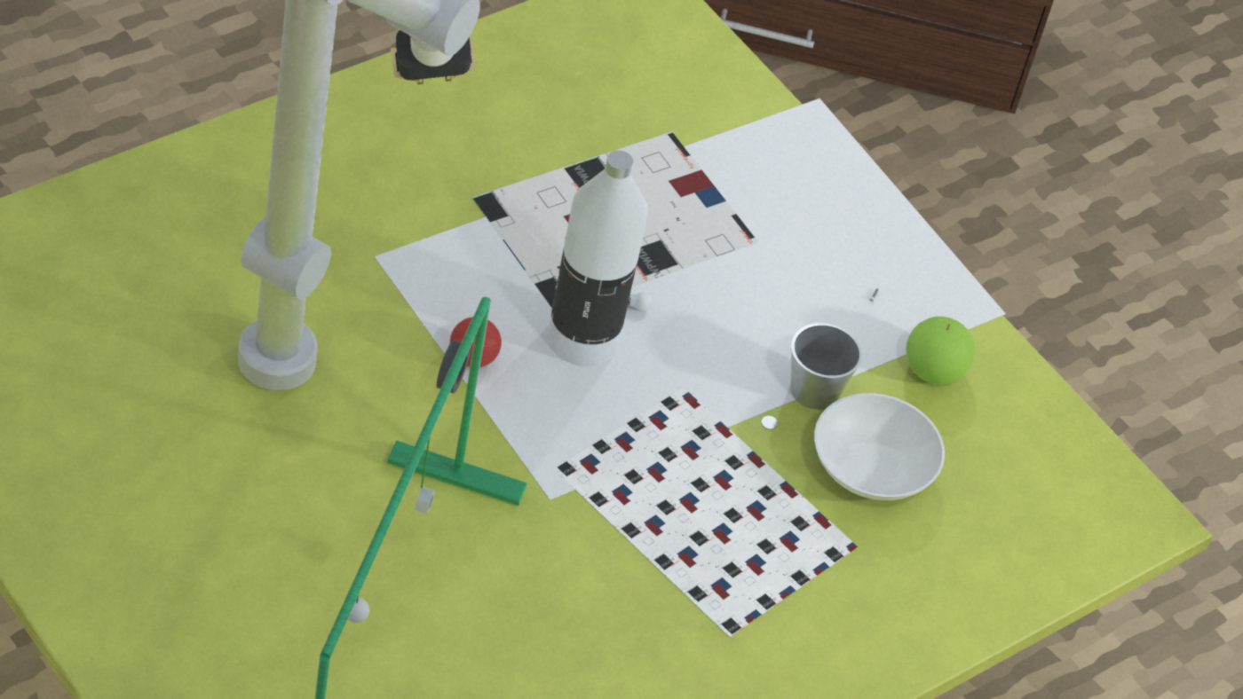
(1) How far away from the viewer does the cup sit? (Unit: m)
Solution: ~3.63 m.
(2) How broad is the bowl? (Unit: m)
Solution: ~0.15 m.
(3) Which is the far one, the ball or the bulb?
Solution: The bulb.
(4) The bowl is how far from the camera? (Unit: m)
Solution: ~3.58 m.
